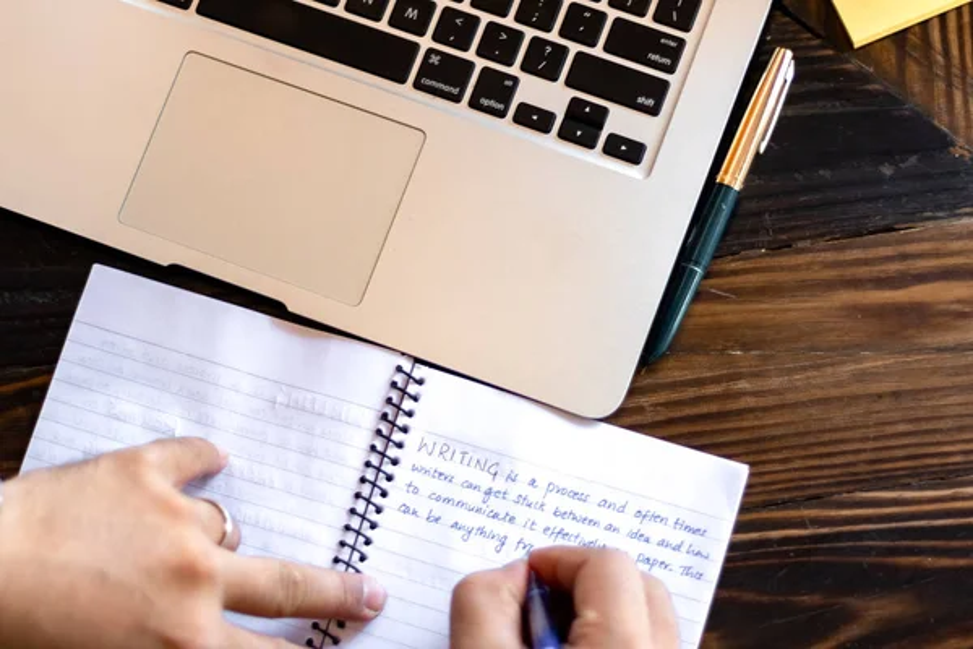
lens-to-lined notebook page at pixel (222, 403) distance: 65.6 cm
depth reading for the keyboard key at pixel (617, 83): 64.1 cm
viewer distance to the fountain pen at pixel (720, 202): 64.9 cm
